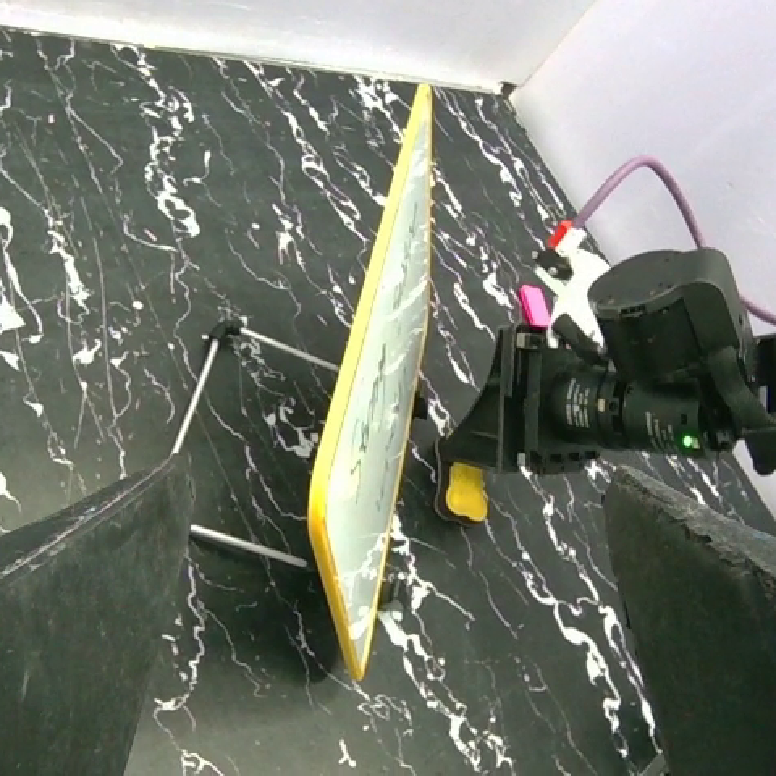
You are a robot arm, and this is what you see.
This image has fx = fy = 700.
Would the thin metal rod at (207, 534) remain out ahead of the end effector after it moves 60 millimetres forward? (Y/N) -> Y
State the lateral offset of the thin metal rod at (207, 534) with respect to the gripper tips. -> Left by 114 millimetres
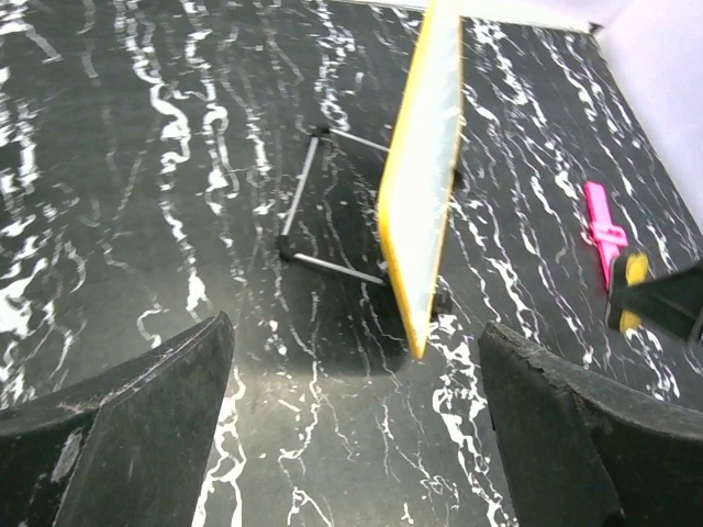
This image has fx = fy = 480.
Would the thin metal rod at (314, 139) remain out ahead of the end effector after it moves 400 millimetres forward? (Y/N) -> N
State the lateral offset of the thin metal rod at (314, 139) with respect to the gripper tips. -> Left by 46 millimetres
